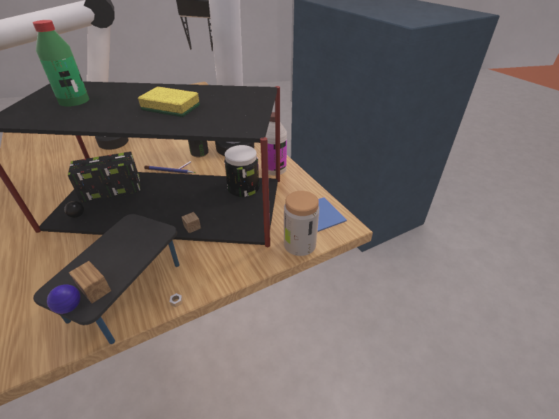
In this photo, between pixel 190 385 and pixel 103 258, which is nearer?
pixel 103 258

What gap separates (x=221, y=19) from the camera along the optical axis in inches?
28.95

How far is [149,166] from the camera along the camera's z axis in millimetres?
919

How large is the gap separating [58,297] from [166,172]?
0.51 metres

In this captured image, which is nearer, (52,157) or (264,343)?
(52,157)

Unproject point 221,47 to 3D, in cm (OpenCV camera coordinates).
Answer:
(-13.4, -37.5, 78.1)

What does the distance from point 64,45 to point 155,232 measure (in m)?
0.37

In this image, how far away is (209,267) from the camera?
2.151ft

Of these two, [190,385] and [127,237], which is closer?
[127,237]

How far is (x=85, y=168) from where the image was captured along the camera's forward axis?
0.77 metres

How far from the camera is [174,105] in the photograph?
0.60 metres

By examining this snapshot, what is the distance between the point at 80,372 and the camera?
4.672 ft

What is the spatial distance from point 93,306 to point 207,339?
114.5cm

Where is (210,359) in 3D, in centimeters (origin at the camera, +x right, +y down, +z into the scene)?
(-29.9, 65.4, 146.4)

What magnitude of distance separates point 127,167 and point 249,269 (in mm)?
390

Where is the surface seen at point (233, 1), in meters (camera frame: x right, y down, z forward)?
(-0.099, -0.442, 0.717)

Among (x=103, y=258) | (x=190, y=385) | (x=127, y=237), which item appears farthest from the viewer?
(x=190, y=385)

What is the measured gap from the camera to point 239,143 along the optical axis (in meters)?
0.96

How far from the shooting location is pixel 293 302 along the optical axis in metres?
1.69

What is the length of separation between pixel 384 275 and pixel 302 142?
0.95m

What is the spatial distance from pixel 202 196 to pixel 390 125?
966 millimetres

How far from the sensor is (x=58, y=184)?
0.87 metres

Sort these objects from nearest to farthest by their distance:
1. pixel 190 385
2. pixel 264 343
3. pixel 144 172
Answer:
1. pixel 144 172
2. pixel 190 385
3. pixel 264 343
